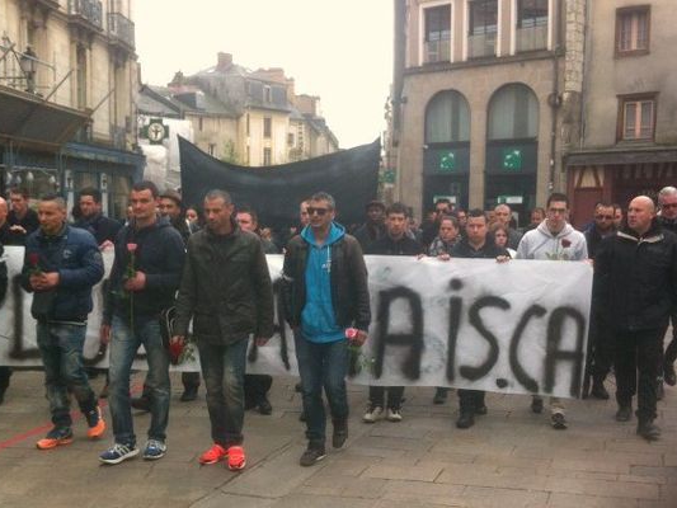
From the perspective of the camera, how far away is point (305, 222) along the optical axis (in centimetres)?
827

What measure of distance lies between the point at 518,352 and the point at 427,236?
4.86 metres

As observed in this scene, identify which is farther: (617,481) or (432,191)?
(432,191)

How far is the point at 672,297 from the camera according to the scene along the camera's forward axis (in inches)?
245

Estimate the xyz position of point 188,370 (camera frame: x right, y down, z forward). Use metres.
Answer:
(-1.29, 1.00, 7.16)

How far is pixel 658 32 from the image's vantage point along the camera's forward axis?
26305mm

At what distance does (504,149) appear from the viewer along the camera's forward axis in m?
30.0

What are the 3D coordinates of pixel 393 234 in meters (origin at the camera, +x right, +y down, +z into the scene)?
(0.46, -0.17, 7.04)

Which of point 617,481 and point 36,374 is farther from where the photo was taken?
point 36,374

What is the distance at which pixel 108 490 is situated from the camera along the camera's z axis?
501cm

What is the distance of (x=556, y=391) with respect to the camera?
652 centimetres

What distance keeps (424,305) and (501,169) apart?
24.0 meters

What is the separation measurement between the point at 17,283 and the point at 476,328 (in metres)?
4.12

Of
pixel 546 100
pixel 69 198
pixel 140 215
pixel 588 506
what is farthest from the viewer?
pixel 546 100

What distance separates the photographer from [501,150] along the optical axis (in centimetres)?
3004

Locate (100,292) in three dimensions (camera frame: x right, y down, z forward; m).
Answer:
(-2.17, 0.35, 7.59)

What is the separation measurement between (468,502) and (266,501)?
3.81 ft

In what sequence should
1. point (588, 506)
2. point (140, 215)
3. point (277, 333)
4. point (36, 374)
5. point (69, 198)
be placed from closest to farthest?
point (588, 506) < point (140, 215) < point (277, 333) < point (36, 374) < point (69, 198)

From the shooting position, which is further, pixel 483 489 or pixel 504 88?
pixel 504 88

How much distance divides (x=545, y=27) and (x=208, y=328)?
1047 inches

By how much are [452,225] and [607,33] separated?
22582mm

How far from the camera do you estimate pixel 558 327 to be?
260 inches

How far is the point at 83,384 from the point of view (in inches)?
231
